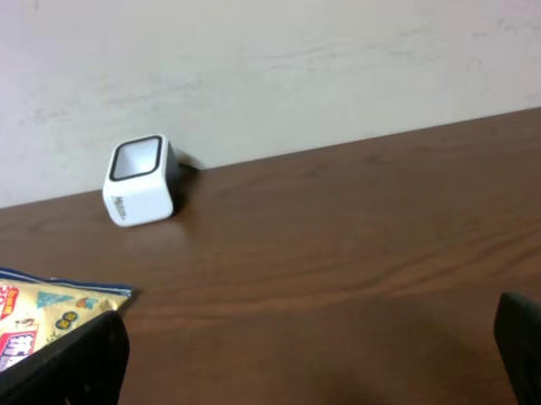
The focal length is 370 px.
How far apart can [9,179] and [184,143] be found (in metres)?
0.32

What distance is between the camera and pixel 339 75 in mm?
525

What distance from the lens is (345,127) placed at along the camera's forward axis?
0.57 metres

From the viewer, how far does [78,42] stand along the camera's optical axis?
530 mm

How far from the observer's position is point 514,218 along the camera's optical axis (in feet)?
1.13

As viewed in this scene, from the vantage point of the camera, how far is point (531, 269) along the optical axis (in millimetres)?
289

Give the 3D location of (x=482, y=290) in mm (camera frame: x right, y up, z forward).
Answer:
(173, -72, 284)

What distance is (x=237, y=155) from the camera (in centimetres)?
60.6

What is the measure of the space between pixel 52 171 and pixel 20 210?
0.288 feet

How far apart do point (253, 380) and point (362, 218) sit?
0.21 m

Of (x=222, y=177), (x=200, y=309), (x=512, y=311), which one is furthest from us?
(x=222, y=177)

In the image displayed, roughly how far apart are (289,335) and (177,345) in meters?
0.10

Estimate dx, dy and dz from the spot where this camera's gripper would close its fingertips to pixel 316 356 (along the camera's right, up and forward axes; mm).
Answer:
(27, -82, 180)

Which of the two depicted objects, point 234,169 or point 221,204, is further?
point 234,169

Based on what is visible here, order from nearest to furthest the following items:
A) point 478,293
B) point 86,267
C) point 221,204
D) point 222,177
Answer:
point 478,293 < point 86,267 < point 221,204 < point 222,177

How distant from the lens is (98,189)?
65.6cm

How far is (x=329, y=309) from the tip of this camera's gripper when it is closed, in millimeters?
226

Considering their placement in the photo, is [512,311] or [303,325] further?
[303,325]

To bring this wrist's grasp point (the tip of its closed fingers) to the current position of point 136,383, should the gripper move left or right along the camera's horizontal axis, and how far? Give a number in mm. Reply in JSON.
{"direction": "left", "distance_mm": 112}

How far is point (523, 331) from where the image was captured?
78 millimetres

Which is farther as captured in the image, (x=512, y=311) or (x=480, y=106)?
(x=480, y=106)

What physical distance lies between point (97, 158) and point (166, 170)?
195 millimetres

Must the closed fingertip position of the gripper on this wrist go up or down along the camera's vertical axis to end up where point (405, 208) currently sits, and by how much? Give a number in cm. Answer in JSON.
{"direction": "up", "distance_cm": 2.7}

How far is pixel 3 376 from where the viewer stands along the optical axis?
2.71 inches

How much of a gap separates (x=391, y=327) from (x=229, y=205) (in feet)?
0.93

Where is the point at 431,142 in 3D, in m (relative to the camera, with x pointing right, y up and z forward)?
(0.237, 0.089, 0.520)

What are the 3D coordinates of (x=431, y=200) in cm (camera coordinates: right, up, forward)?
(18.3, 0.2, 40.2)
